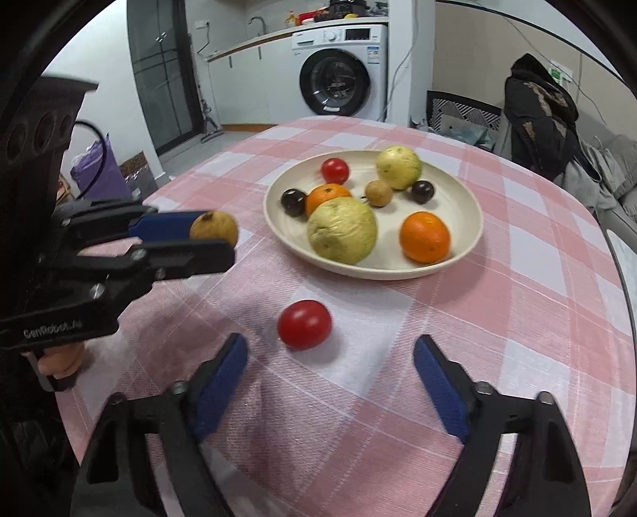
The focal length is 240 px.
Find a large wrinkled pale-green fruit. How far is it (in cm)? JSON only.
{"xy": [342, 230], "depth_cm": 14.2}
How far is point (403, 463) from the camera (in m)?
0.095
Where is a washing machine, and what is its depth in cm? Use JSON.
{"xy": [342, 72], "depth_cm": 115.8}
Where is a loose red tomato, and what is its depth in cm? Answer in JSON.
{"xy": [305, 324], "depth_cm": 12.5}
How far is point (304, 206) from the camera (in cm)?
20.9
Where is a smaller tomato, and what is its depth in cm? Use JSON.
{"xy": [335, 170], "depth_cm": 23.7}
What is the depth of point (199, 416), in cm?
6.3
